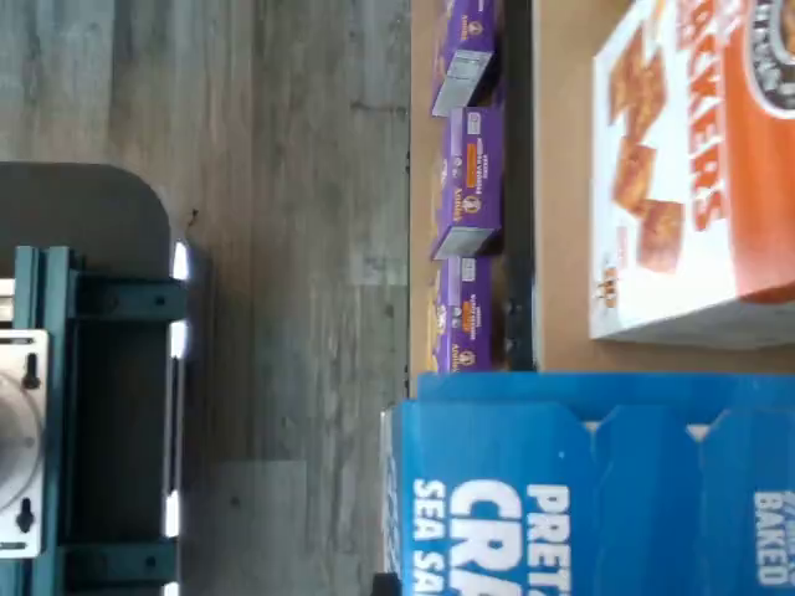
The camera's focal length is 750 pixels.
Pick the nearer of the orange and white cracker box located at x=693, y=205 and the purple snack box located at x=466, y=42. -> The orange and white cracker box.
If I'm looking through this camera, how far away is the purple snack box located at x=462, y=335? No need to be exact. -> 31 in.
